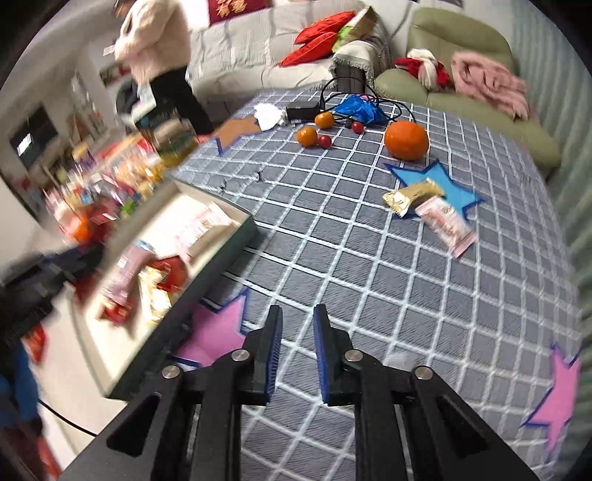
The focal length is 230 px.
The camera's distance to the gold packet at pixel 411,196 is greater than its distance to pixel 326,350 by 174 mm.
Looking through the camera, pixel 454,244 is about 214 mm away.
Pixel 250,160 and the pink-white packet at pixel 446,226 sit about 318 mm from each other.
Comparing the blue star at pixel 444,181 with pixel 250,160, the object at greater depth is pixel 250,160.
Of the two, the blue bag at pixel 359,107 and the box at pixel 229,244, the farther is the blue bag.
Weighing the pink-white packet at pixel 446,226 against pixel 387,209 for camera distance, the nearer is the pink-white packet at pixel 446,226.
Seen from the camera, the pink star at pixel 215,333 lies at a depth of 214 mm.
